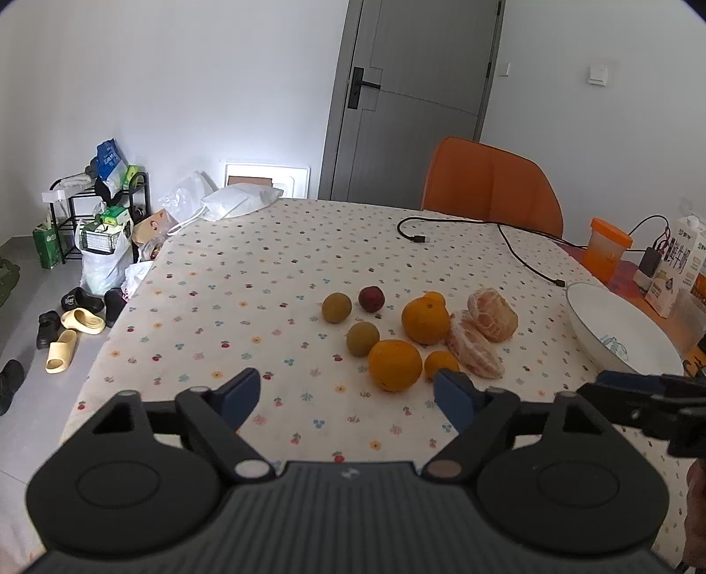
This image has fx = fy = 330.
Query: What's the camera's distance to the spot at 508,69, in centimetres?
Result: Approximately 132.2 cm.
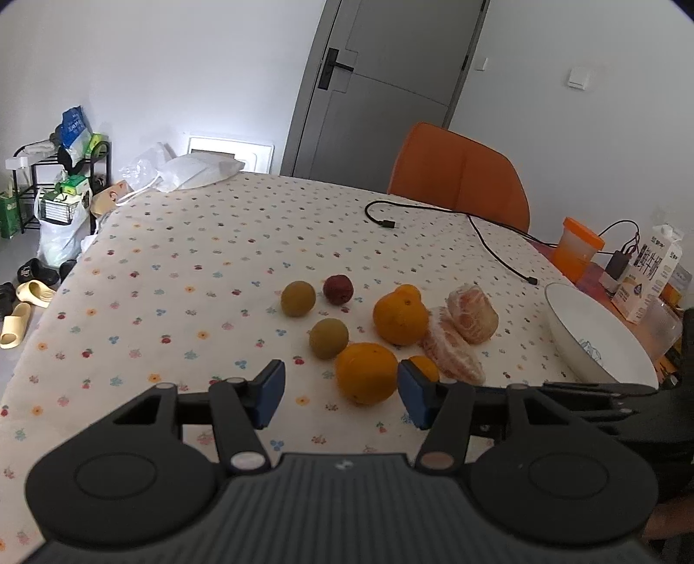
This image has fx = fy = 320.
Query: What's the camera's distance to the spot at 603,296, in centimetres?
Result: Approximately 54.7 cm.
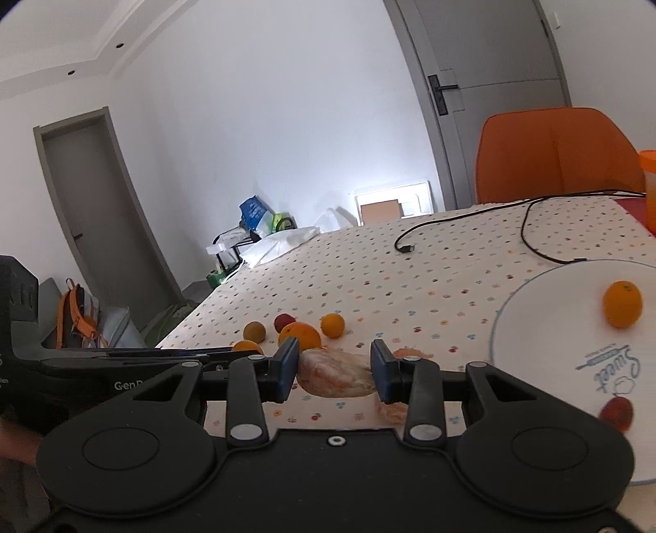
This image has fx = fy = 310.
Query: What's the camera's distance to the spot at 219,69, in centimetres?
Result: Approximately 165.2 cm.
